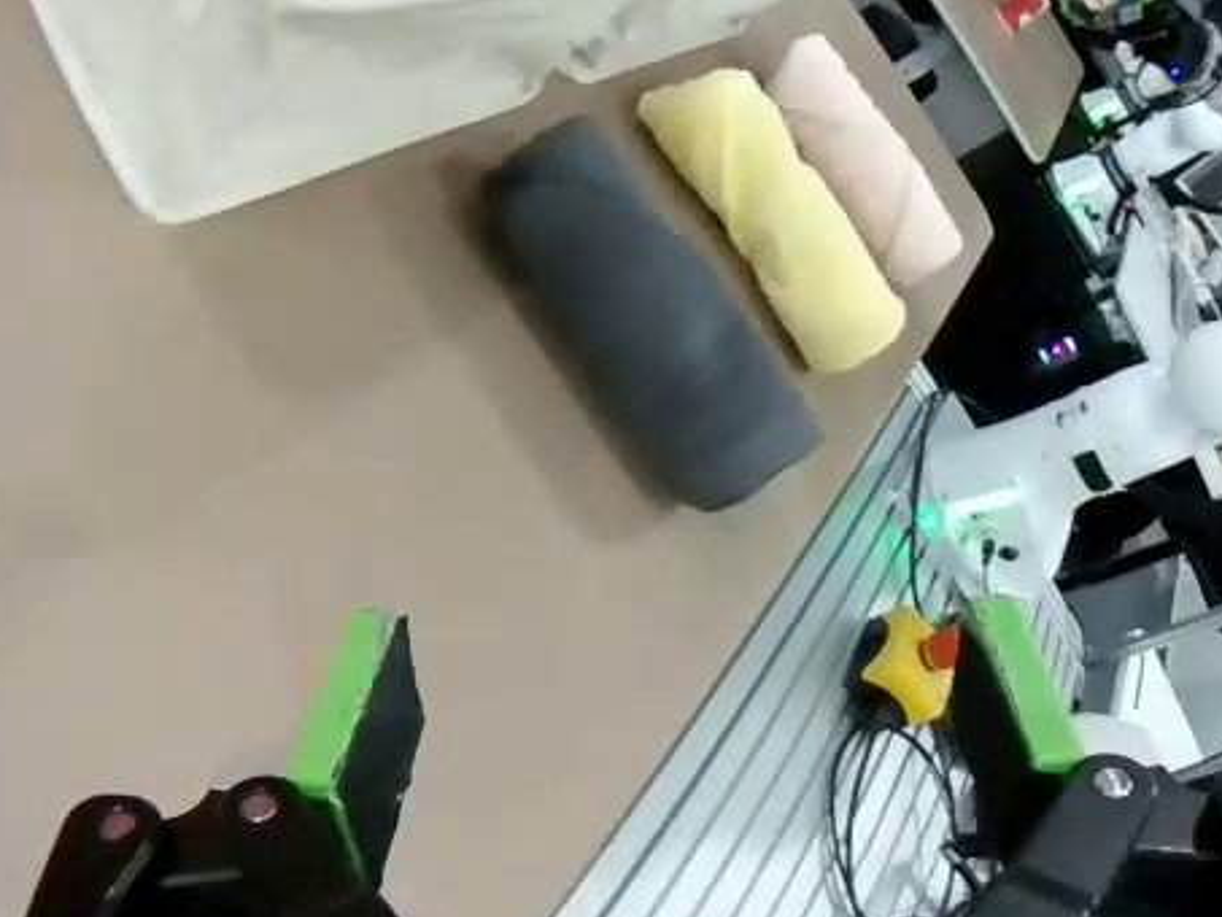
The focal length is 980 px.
Query: On which side should I place a label so it sits over the basket at (222, 87), right or left?
Result: Left.
Query: To tow the basket at (222, 87) further from the centre of the photo, which side of it should the rope be tied to, left or right?
Result: Left.
